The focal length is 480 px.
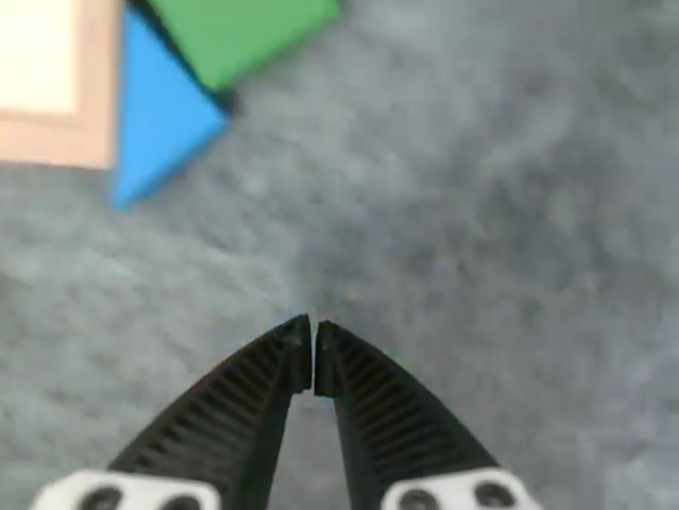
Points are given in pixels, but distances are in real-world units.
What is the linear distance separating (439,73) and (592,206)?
5.5cm

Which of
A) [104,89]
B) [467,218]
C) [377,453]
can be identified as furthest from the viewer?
[467,218]

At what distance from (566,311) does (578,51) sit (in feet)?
0.23

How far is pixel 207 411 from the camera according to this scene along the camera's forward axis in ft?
0.30

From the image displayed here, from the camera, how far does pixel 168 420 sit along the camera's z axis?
88 millimetres

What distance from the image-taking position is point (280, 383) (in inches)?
4.10

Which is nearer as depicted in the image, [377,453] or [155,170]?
[377,453]

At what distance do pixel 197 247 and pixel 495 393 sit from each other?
9.5 cm

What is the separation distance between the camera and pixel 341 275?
13.1 centimetres

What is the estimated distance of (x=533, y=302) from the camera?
13.7 cm

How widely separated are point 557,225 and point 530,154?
0.070ft

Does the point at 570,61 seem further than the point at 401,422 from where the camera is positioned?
Yes

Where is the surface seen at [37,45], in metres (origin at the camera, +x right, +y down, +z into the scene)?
(-0.072, -0.048, 0.109)

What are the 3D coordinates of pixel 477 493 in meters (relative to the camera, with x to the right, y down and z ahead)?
(0.020, 0.037, 0.074)

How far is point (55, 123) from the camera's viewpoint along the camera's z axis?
0.365 ft

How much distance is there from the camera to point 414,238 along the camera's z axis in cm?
13.1

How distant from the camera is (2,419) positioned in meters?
0.13

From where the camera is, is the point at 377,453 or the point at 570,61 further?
the point at 570,61

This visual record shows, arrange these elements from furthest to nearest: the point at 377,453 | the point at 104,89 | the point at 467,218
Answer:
the point at 467,218
the point at 104,89
the point at 377,453

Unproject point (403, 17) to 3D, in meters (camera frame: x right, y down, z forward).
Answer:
(0.013, -0.059, 0.120)

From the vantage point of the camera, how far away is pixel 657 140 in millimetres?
129

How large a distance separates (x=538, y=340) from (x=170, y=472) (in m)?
0.10

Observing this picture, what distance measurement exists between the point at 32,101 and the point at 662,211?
16.4 cm
